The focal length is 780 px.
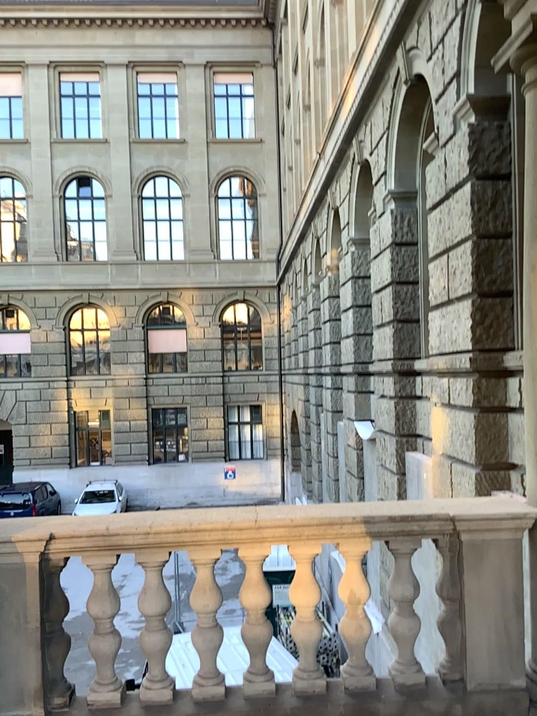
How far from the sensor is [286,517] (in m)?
3.34

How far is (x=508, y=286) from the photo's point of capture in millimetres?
3589

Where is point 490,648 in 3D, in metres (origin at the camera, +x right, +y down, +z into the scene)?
(0.99, 1.29, 3.38)

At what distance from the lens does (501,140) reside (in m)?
3.60

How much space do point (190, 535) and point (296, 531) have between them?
0.46 meters

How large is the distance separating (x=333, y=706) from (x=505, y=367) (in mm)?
1725

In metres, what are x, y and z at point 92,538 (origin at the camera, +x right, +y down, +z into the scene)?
(-0.75, 0.78, 3.33)

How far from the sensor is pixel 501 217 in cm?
361

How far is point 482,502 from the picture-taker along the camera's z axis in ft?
11.2

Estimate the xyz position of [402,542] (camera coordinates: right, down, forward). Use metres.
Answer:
(0.60, 0.82, 3.41)

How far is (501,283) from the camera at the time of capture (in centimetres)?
362

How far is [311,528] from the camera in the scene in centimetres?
336

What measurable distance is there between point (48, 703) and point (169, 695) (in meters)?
0.52

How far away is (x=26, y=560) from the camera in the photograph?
326cm

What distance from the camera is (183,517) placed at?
3.36m
